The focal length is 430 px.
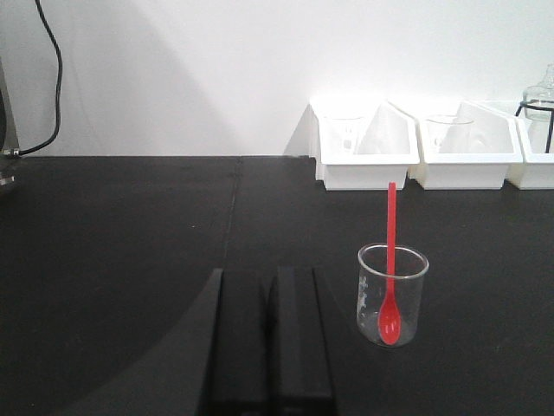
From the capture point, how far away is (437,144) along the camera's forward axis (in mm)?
749

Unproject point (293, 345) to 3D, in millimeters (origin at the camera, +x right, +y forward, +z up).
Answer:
(5, 84, -31)

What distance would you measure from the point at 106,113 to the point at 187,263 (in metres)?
0.499

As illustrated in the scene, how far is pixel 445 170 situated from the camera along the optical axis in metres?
0.688

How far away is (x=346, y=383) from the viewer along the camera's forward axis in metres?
0.074

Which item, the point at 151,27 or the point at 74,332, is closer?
the point at 74,332

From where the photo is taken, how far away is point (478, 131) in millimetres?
766

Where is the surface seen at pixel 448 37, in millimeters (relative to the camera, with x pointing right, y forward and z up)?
(346, 822, 286)

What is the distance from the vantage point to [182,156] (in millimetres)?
887

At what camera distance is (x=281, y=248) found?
0.517 m

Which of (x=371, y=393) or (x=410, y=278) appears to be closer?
(x=371, y=393)

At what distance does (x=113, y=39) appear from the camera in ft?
2.663

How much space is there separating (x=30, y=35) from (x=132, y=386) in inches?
35.71

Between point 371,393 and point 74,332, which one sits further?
point 74,332

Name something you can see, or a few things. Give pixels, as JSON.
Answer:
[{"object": "black cable", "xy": [60, 69]}, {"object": "small glass beaker", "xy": [415, 303]}]

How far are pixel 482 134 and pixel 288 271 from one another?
0.749m

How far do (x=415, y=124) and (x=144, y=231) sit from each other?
454 millimetres

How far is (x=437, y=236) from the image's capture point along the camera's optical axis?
55.1 cm
